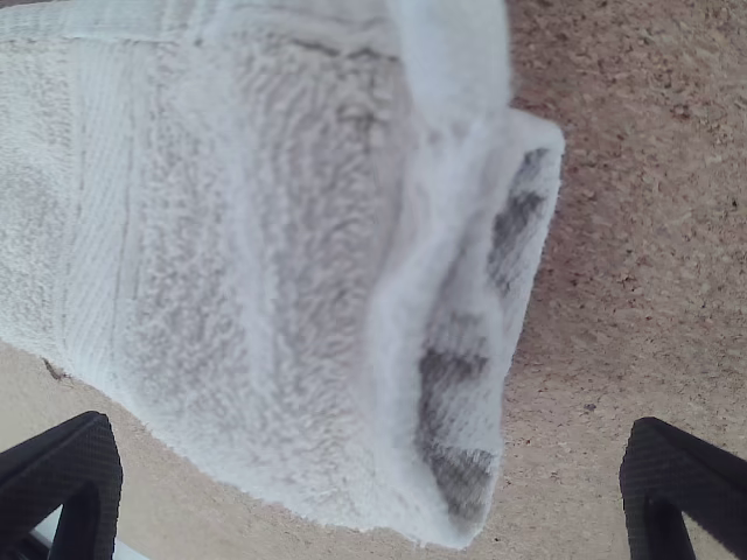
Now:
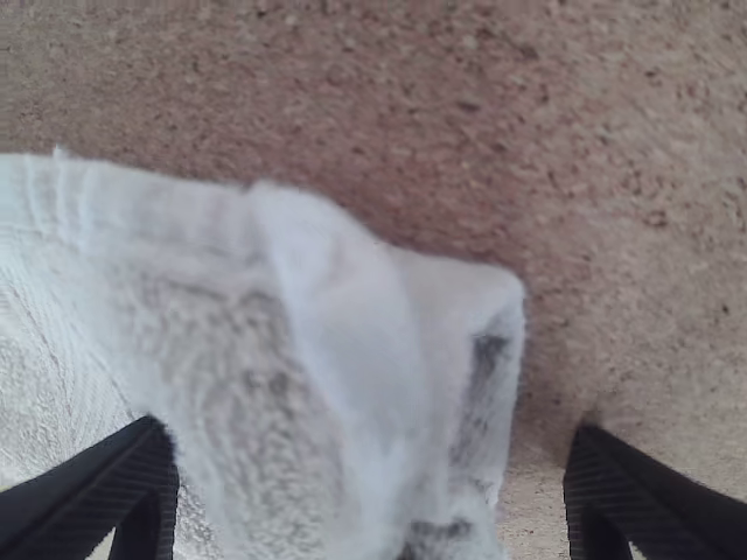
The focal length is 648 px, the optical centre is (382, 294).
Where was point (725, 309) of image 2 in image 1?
[734, 204]
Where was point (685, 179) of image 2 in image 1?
[707, 80]
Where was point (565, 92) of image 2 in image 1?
[620, 1]
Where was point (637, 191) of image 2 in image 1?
[668, 85]
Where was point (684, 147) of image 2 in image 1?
[707, 56]
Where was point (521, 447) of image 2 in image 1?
[532, 332]
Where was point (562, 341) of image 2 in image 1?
[588, 215]
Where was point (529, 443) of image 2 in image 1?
[540, 329]
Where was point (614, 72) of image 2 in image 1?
out of view
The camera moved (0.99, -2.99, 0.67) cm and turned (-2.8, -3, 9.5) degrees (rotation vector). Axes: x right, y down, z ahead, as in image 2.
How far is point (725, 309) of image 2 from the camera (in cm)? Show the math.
In image 1: (734, 204)
Lens distortion: too large to triangulate
Depth by eye ≈ 7.7 cm
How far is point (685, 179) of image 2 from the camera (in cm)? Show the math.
In image 1: (707, 80)
Lens distortion: too large to triangulate
Depth by eye ≈ 6.9 cm
